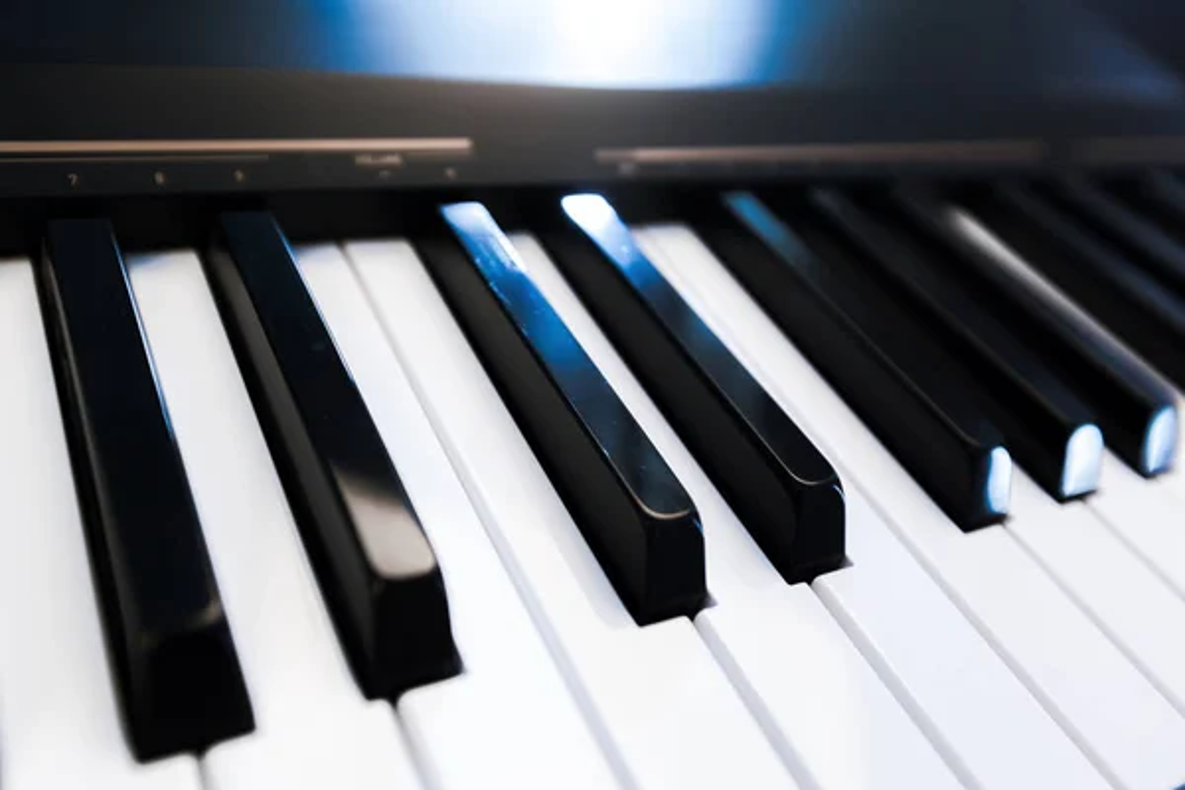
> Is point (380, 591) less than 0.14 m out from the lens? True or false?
False
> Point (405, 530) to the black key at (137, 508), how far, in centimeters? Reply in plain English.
A string stretched from point (405, 530) to the black key at (137, 508) would measure 3.4 cm.
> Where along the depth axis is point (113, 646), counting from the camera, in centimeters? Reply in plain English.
The camera is separated from point (113, 646) by 20.2 cm.
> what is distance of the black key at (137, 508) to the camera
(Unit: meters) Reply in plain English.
The black key at (137, 508) sits 0.207 m from the camera.
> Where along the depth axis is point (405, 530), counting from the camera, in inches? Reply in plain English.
Seen from the camera, point (405, 530) lies at a depth of 8.3 in.
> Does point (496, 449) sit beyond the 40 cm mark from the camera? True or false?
False
